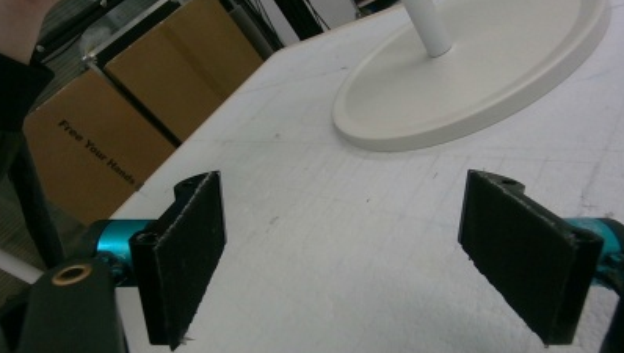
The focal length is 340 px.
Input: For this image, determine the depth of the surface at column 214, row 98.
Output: 196.1 centimetres
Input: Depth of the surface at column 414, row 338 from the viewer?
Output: 14.2 centimetres
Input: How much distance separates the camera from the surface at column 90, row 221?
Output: 173.6 centimetres
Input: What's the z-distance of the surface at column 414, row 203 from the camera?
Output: 19.5 centimetres
